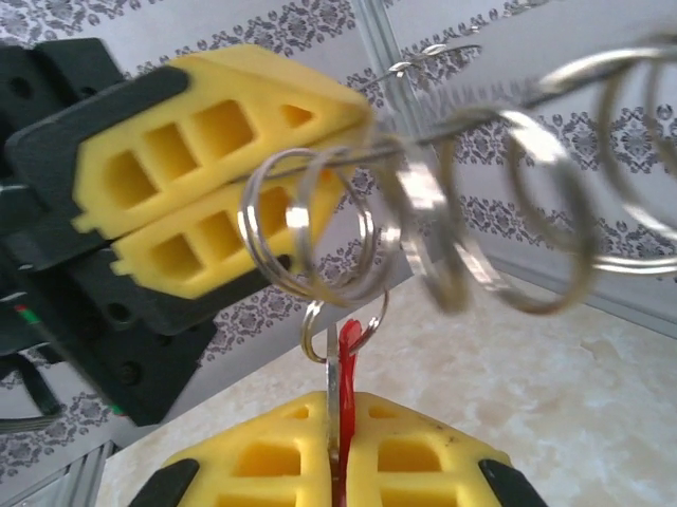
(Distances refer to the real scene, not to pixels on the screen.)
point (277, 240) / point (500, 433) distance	16.6 inches
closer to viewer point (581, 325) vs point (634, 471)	point (634, 471)
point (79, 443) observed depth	27.5 inches
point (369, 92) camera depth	28.7 inches
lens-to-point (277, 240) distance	3.7 inches
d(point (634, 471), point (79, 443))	30.9 inches
